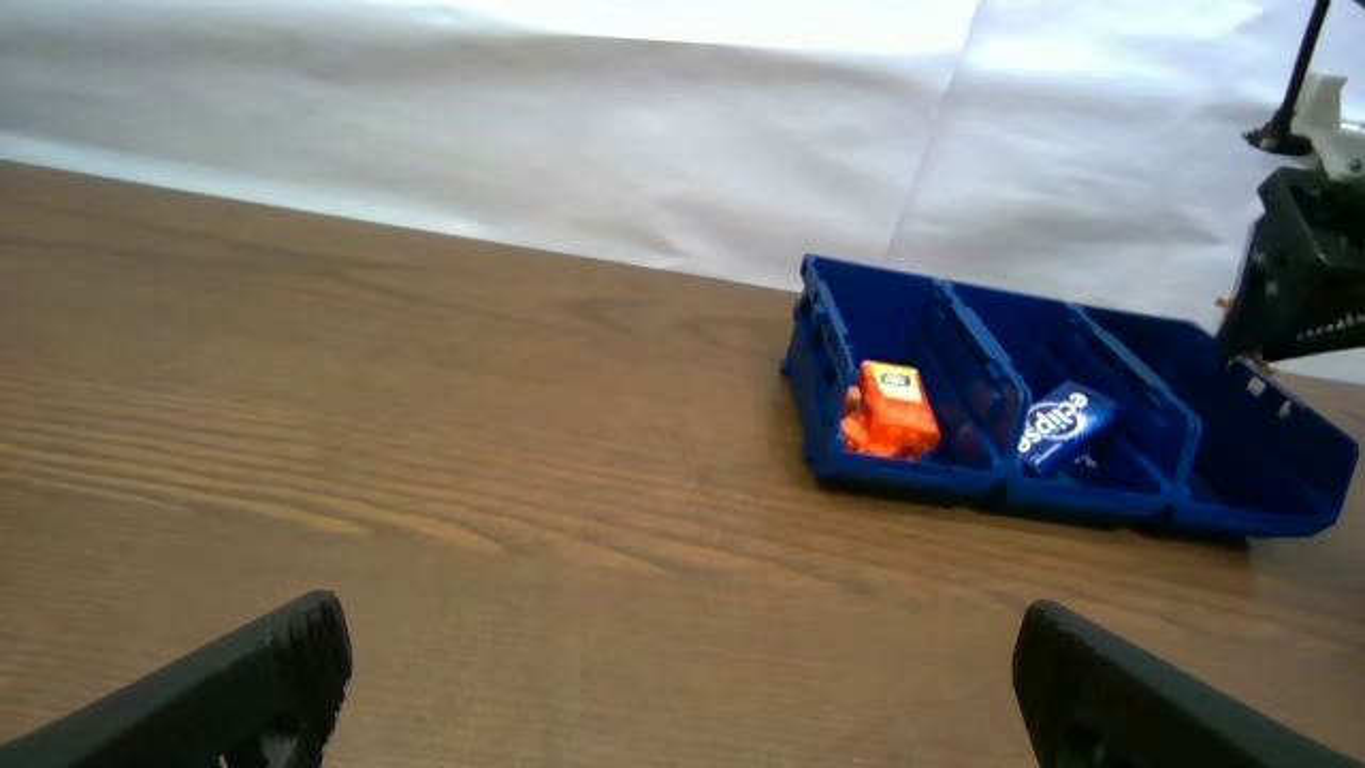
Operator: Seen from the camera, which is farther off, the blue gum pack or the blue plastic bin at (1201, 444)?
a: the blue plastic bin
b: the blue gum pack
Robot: a
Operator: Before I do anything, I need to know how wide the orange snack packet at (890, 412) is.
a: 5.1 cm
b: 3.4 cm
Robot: a
